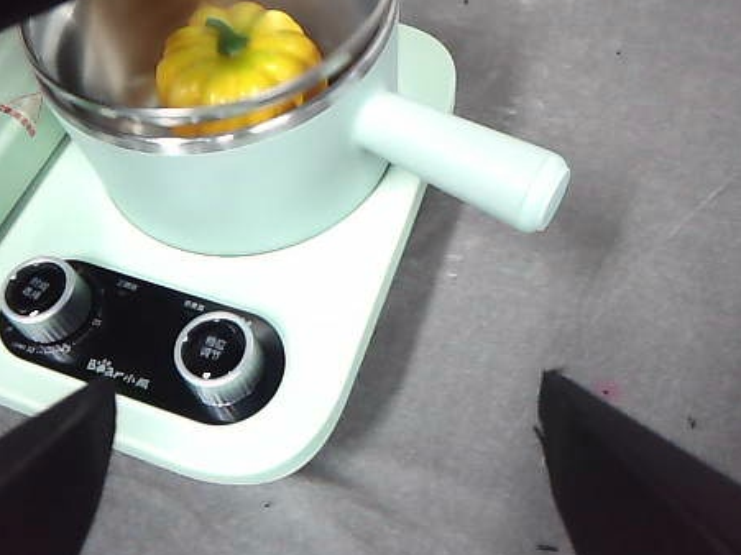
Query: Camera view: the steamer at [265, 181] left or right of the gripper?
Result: left
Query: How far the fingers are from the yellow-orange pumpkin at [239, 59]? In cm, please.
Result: ~24.3 cm
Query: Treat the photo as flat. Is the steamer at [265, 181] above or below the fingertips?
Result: above
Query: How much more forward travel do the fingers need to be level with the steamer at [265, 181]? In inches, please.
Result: ~7.0 in
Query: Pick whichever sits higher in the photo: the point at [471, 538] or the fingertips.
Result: the fingertips
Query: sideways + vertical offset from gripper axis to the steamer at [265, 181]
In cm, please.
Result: 2.5 cm left and 2.0 cm down
